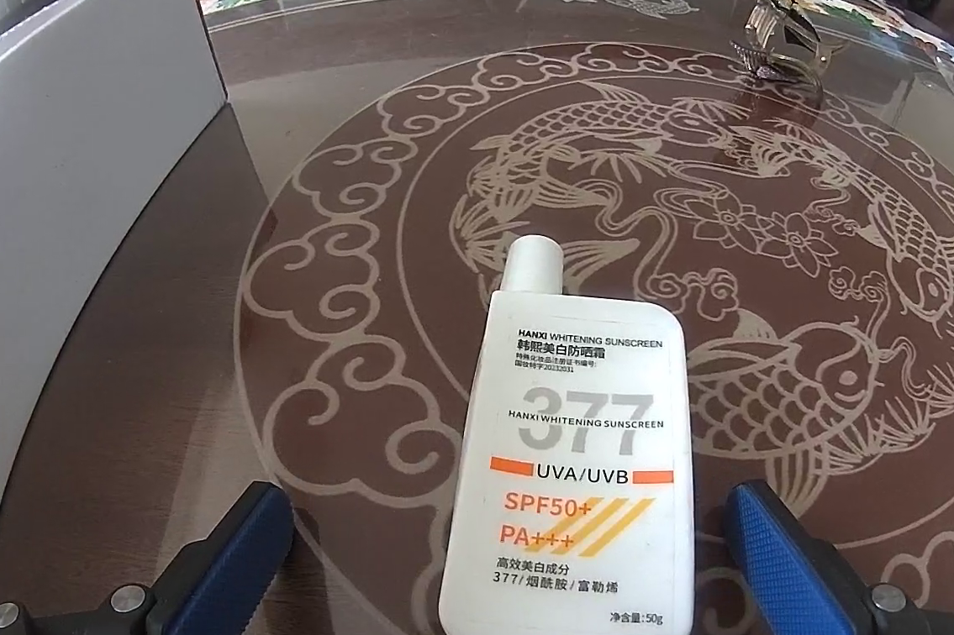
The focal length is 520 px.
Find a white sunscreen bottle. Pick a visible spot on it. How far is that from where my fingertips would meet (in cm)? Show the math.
Where the fingertips would meet: pixel (502, 475), depth ≈ 13.1 cm
White sunscreen bottle: pixel (569, 556), depth ≈ 9.1 cm
Forward = object depth - fingertip depth = 9.1 - 13.1 = -4.0 cm
Right of the fingertips ≈ 1.3 cm
Down from the fingertips ≈ 0.6 cm
Distance = √(forward² + right² + down²) = √((-4.0)² + 1.3² + 0.6²) = 4.2 cm
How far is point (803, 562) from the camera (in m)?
0.075
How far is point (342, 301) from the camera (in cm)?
15.1
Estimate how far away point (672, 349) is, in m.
0.116
